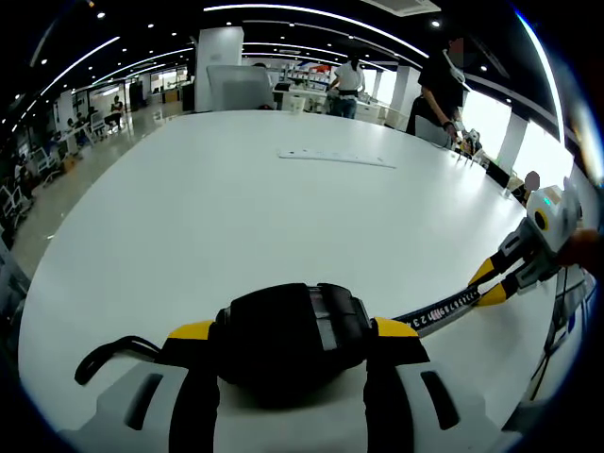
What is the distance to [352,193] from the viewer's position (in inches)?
12.83

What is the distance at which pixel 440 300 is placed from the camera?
0.595ft

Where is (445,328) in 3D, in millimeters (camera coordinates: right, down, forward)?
(163, 110, 155)

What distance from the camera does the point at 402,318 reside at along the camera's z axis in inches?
6.19

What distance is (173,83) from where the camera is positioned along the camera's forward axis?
136.71 inches

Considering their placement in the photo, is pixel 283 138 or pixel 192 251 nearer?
pixel 192 251

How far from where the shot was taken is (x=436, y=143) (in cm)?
109.1

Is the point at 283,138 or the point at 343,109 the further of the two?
the point at 343,109

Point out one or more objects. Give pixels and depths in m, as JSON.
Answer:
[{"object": "tape measure", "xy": [288, 341], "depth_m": 0.067}]

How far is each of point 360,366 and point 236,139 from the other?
53.7cm

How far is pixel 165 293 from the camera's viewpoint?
156 millimetres

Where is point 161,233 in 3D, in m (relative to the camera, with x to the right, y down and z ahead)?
(-0.172, 0.005, 0.211)

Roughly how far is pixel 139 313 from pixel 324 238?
0.222 metres

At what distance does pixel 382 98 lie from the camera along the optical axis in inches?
194.29

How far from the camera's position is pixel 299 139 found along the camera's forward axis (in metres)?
0.517

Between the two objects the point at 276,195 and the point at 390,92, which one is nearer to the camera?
the point at 276,195

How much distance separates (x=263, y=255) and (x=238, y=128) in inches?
20.15

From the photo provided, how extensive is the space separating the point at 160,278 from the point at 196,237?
6.7 cm
